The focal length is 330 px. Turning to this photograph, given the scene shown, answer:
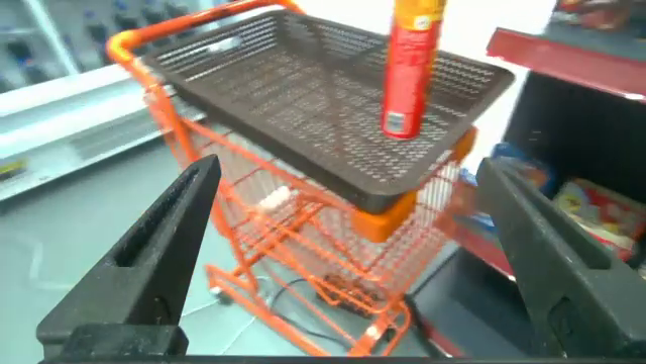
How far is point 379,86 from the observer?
59.1cm

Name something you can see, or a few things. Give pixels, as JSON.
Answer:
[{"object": "red chip can", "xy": [409, 71]}, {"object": "orange cart", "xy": [288, 238]}, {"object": "brown perforated basket", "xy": [303, 111]}]

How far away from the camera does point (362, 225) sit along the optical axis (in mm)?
379
